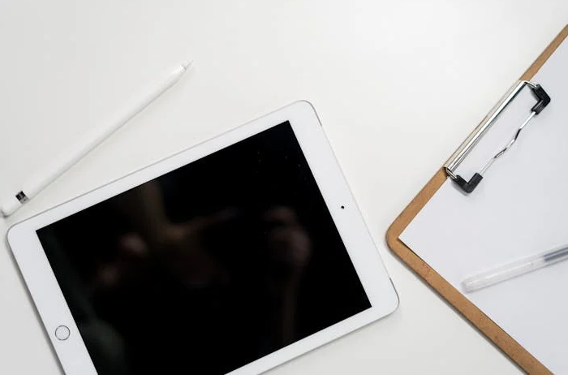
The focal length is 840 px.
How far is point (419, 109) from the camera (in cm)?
61.3
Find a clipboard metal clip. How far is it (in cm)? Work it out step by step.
Position in the image: (486, 126)
Opposite edges: (453, 179), (538, 84)
Size in pixels = sqrt((538 - 453)^2 + (179 - 84)^2) = 127 px
Physical size: about 9.2 cm
Distance from the camera = focal length * physical size / size in pixels = 840 * 9.2 / 127 = 60.9 cm
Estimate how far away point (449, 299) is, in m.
0.594
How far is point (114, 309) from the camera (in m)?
0.563
